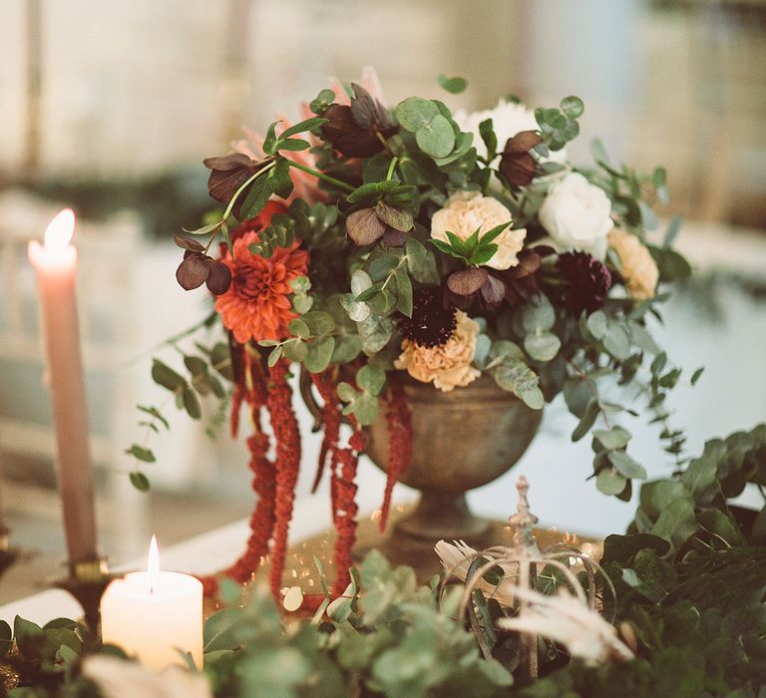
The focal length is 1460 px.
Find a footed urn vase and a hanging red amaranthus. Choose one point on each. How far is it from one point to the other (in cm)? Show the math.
Footed urn vase: at (452, 463), depth ≈ 123.2 cm
Hanging red amaranthus: at (258, 467), depth ≈ 123.9 cm
Offset across the image ≈ 16.4 cm
Depth offset = 123.9 - 123.2 = 0.7 cm
Straight-line distance = √(offset across the image² + depth offset²) = √(16.4² + 0.7²) = 16.4 cm
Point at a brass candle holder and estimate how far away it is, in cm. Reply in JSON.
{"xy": [89, 591], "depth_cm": 111.4}
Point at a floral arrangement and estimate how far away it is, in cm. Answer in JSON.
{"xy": [420, 285], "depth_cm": 116.5}
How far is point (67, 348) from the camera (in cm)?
113.1
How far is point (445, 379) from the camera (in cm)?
117.3
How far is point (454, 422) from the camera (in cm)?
121.3
